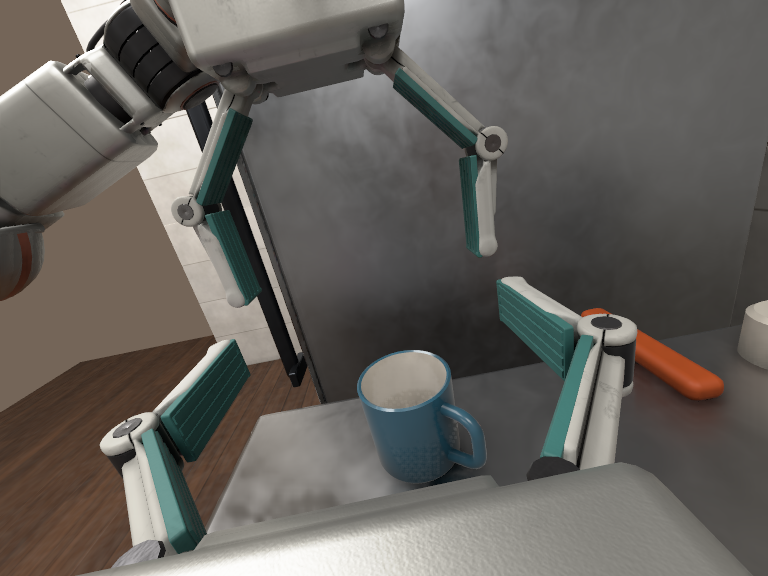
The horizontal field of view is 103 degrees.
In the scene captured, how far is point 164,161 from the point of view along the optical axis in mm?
1981

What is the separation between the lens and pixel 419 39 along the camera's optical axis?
0.49 meters

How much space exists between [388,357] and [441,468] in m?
0.11

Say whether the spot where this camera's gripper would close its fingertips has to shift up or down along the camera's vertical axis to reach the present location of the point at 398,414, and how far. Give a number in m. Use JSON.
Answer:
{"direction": "down", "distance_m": 0.082}

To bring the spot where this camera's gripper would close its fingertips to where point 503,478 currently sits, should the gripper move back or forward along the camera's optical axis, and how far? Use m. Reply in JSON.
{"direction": "forward", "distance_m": 0.102}

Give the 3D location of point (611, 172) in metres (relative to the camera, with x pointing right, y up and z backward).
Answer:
(0.424, 0.215, -0.570)

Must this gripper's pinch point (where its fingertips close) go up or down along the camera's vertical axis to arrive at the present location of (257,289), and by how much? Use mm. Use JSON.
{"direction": "up", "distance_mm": 21}

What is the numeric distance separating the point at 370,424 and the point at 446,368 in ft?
0.28

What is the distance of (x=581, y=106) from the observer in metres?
0.53

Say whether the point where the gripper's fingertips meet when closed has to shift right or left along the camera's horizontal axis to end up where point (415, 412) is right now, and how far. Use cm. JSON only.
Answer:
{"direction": "right", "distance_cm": 3.4}

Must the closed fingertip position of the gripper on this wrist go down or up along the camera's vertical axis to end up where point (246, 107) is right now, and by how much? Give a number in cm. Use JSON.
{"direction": "up", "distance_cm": 11.9}

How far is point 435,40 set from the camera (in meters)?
0.49

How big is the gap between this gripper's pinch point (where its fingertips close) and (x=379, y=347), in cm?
52.8

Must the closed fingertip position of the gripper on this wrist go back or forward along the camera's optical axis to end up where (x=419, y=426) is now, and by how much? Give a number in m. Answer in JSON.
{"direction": "forward", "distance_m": 0.086}

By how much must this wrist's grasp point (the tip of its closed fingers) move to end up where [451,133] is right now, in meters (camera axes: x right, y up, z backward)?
(0.046, 0.110, -0.003)

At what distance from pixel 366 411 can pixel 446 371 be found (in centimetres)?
8.2

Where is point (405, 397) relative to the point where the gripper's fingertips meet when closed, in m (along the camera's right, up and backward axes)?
(0.033, -0.102, -0.178)

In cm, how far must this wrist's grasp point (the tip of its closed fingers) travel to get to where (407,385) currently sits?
19.7

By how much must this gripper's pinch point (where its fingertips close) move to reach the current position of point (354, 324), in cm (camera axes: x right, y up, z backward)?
(-5.6, -5.7, -49.5)

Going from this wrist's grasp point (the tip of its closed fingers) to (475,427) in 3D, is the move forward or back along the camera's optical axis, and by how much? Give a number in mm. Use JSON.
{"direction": "forward", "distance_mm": 72}
